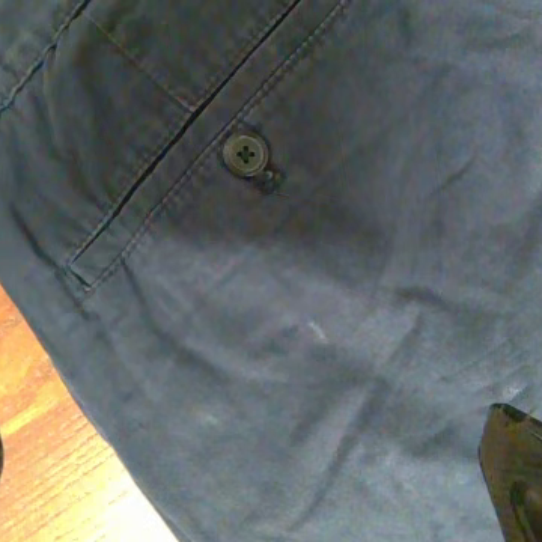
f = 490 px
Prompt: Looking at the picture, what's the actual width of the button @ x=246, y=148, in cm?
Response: approximately 1.5cm

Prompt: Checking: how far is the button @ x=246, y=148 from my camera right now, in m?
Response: approximately 0.165m

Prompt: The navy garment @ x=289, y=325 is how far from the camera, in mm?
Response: approximately 166mm

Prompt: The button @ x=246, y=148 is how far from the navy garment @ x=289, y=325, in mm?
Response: approximately 62mm

